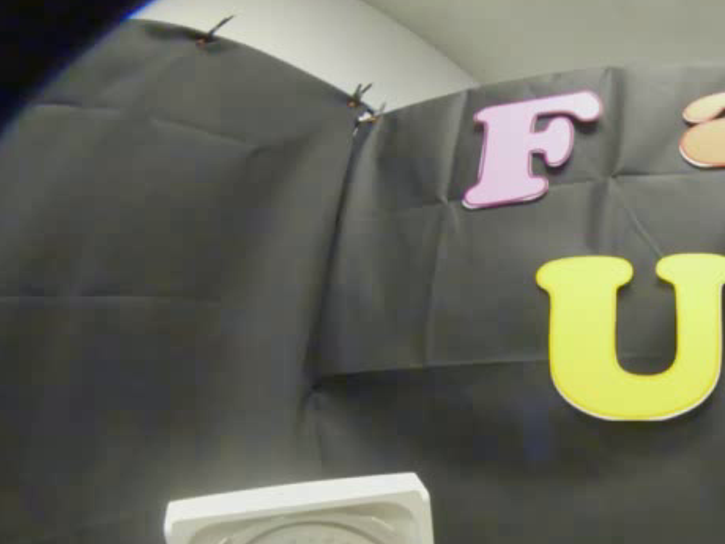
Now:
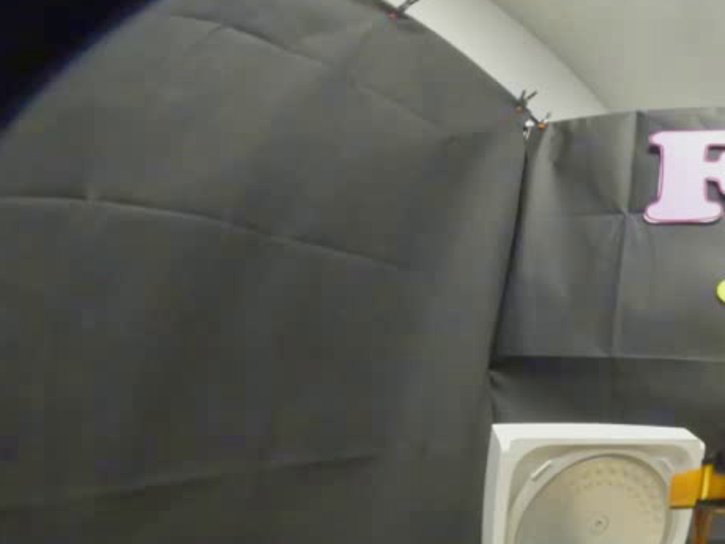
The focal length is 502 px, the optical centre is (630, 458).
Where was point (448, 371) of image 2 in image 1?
[262, 401]
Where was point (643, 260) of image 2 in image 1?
[460, 253]
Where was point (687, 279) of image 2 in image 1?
[507, 268]
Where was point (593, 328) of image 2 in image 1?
[408, 336]
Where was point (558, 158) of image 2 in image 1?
[382, 152]
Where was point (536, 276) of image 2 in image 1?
[351, 285]
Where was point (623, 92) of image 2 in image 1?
[496, 69]
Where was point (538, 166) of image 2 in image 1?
[361, 163]
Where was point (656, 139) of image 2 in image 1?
[481, 116]
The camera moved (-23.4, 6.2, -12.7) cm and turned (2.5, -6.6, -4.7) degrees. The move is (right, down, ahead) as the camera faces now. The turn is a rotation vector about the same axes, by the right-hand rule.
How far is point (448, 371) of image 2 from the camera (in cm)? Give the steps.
Same point in image 1: (262, 401)
Lens distortion: too large to triangulate
Depth by eye ≈ 101.2 cm
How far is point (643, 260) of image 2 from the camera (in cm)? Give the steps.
Same point in image 1: (460, 253)
Lens distortion: too large to triangulate
Depth by eye ≈ 107.6 cm
